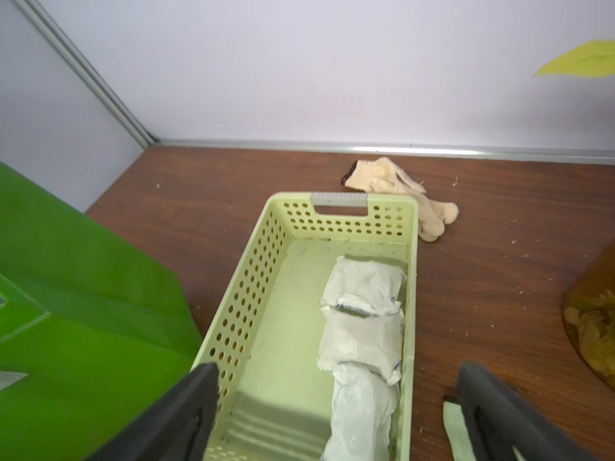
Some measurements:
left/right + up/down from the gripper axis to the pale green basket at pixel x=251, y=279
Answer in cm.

left 10.0 centimeters, down 11.8 centimeters

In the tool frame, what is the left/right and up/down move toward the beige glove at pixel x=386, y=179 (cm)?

right 10.4 centimeters, down 3.9 centimeters

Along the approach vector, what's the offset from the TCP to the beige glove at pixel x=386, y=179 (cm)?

roughly 37.9 centimeters

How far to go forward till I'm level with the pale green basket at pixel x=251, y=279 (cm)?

roughly 21.4 centimeters

